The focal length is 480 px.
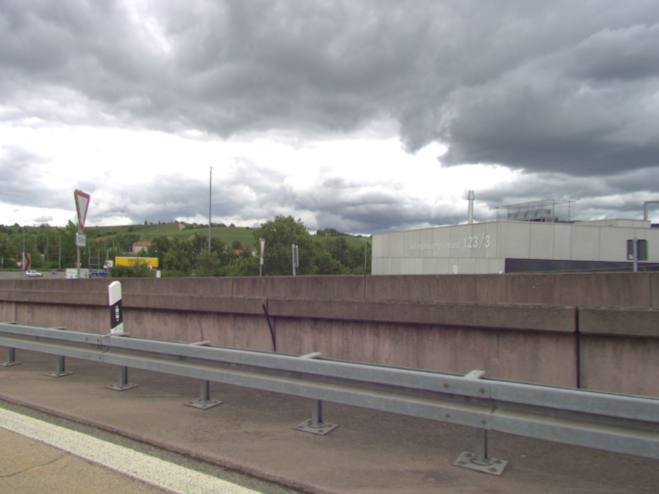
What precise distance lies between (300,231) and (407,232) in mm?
17379

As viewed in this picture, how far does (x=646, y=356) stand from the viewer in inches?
145

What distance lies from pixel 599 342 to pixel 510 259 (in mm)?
52425

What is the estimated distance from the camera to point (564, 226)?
5576 centimetres

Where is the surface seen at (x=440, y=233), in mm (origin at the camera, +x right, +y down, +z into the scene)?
(14310, -1632, 64370)

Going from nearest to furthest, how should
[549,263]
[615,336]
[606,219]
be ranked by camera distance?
[615,336] → [549,263] → [606,219]

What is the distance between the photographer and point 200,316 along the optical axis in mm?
5979

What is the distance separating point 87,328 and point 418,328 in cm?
538

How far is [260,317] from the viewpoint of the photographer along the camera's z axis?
18.2 ft

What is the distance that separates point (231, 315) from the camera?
5.71 metres

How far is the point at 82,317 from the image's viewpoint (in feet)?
23.8

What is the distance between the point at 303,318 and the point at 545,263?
55.1 metres

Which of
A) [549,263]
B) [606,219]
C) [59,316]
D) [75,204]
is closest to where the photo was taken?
[59,316]

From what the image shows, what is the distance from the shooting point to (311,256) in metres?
78.1

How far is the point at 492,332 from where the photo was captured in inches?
166

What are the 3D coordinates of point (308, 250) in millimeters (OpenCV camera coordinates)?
(-3568, 615, 78404)

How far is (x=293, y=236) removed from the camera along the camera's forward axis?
77277 mm

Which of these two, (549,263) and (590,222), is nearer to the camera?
(549,263)

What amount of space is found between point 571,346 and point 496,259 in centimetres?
5220

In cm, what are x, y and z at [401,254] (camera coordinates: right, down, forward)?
(1082, 118, 7476)

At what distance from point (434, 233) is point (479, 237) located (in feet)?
31.5

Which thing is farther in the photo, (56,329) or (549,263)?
(549,263)

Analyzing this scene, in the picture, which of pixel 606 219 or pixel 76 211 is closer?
pixel 76 211
